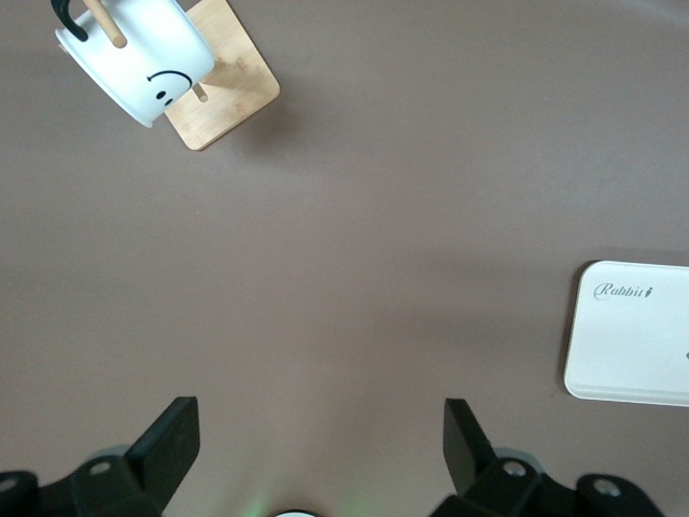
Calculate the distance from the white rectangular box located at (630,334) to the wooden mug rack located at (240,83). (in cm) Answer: 69.9 centimetres.
